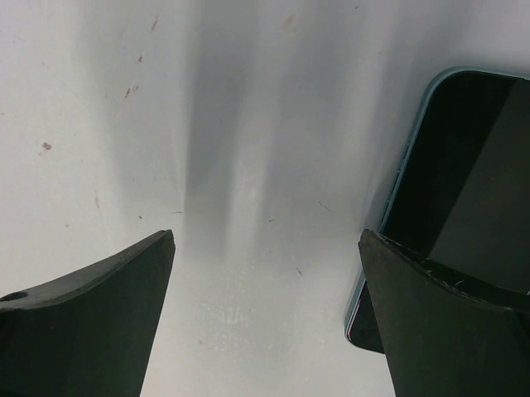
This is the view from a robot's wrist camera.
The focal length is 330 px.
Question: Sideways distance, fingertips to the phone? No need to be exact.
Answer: 8 cm to the right

